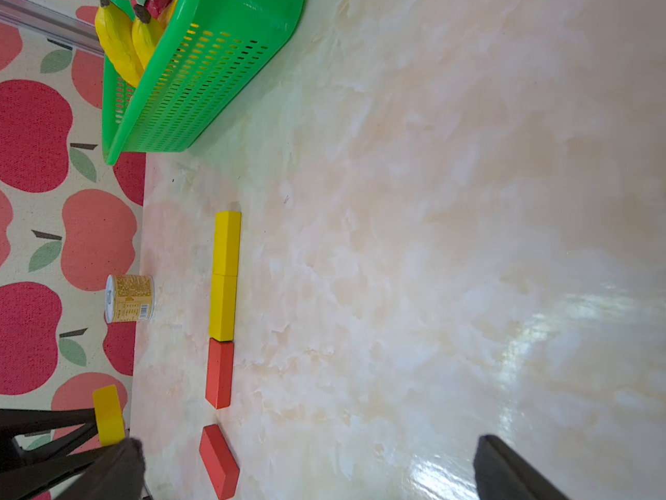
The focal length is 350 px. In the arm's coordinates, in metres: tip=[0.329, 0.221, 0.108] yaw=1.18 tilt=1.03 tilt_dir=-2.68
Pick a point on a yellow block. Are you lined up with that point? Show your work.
Yellow block: at (225, 282)
Where the gripper would land if lowered straight down: (477, 405)
Offset right in the image: about -0.238 m
Offset up in the image: about 0.066 m
Image right, in the arm's axes = (cos(yaw), sin(yaw)) = (cos(1.18), sin(1.18)) = (0.381, 0.925)
Image up, in the arm's axes = (-sin(yaw), cos(yaw)) = (-0.925, 0.381)
Move = offset right * image right + offset up * image up = -0.238 * (0.381, 0.925) + 0.066 * (-0.925, 0.381) = (-0.152, -0.195) m
Target = tip + move = (0.329, 0.221) + (-0.152, -0.195) = (0.177, 0.026) m
Distance to move = sqrt((-0.152)^2 + (-0.195)^2) = 0.247 m
Lined up (within 0.02 m)? 0.247 >= 0.02, so no
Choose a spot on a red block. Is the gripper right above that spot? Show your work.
Red block: at (214, 450)
Where the gripper would land if lowered straight down: (477, 405)
Offset right in the image: about -0.257 m
Offset up in the image: about -0.087 m
Image right, in the arm's axes = (cos(yaw), sin(yaw)) = (cos(1.18), sin(1.18)) = (0.381, 0.925)
Image up, in the arm's axes = (-sin(yaw), cos(yaw)) = (-0.925, 0.381)
Move = offset right * image right + offset up * image up = -0.257 * (0.381, 0.925) + (-0.087) * (-0.925, 0.381) = (-0.017, -0.271) m
Target = tip + move = (0.329, 0.221) + (-0.017, -0.271) = (0.312, -0.050) m
Distance to move = sqrt((-0.017)^2 + (-0.271)^2) = 0.272 m
Lined up (within 0.02 m)? 0.272 >= 0.02, so no
